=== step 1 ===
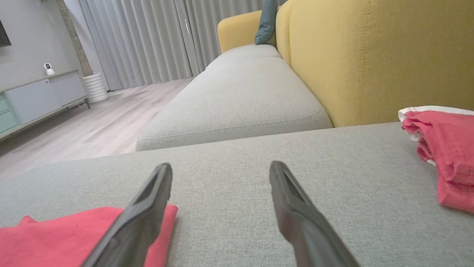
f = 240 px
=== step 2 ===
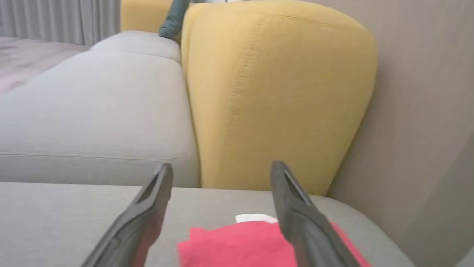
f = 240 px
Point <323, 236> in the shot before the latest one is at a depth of 0.072 meters.
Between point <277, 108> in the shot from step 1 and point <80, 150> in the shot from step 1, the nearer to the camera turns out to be point <277, 108> in the shot from step 1.
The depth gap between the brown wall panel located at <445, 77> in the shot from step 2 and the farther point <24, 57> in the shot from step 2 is 1.791 meters.
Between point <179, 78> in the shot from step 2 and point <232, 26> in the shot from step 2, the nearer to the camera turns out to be point <232, 26> in the shot from step 2.
